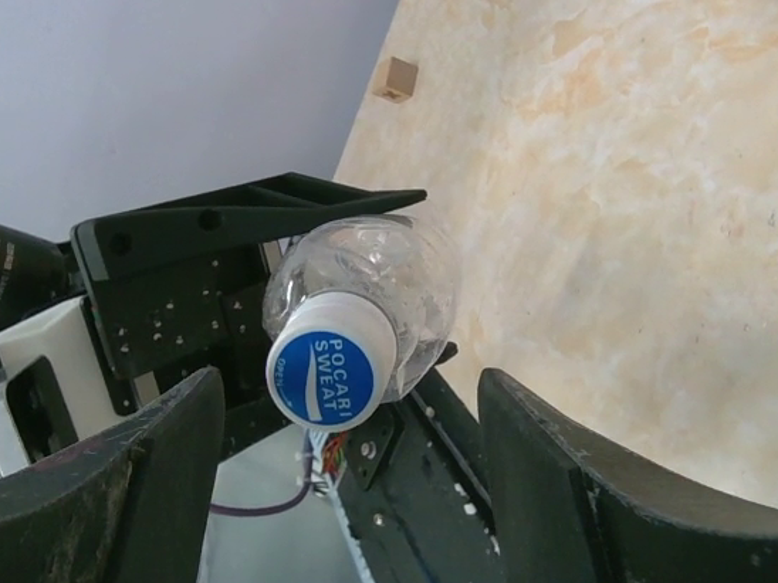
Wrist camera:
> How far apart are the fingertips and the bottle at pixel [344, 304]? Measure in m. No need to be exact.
0.02
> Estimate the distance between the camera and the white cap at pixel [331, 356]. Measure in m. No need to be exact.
0.15
